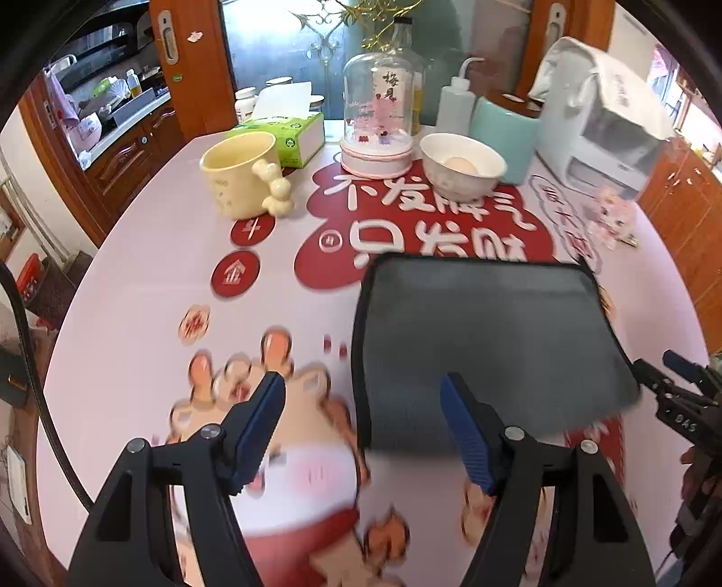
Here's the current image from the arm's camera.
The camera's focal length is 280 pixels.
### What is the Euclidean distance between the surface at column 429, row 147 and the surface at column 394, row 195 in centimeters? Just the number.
8.3

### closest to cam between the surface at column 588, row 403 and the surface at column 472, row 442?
surface at column 472, row 442

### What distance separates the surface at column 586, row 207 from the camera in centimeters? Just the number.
35.5

